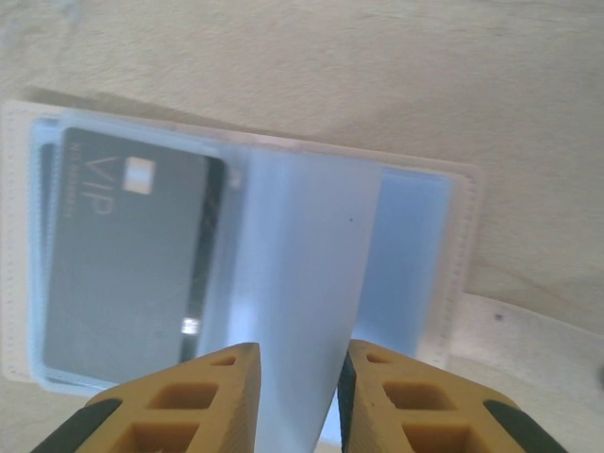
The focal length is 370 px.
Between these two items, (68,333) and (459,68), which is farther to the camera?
(68,333)

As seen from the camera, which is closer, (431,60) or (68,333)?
(431,60)

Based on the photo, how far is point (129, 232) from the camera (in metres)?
0.13

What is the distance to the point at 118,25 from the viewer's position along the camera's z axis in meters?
0.12

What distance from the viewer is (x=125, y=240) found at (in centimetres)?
12.7

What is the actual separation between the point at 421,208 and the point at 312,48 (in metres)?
0.06

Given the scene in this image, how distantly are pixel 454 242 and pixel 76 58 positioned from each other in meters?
0.14

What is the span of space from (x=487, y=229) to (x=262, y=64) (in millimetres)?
91

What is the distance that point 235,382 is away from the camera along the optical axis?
70 mm

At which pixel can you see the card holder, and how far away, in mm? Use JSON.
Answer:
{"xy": [415, 245], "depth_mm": 120}

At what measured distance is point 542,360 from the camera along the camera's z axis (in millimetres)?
123

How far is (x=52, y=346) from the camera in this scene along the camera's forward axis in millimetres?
138

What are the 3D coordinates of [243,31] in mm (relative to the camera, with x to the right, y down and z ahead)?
(-18, -62, 120)

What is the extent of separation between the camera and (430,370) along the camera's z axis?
0.245 ft

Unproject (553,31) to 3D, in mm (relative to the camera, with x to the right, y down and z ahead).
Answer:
(75, -57, 109)

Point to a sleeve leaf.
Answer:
(302, 245)

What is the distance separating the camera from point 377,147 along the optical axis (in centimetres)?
12.0

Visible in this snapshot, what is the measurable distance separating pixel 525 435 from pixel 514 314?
77 mm
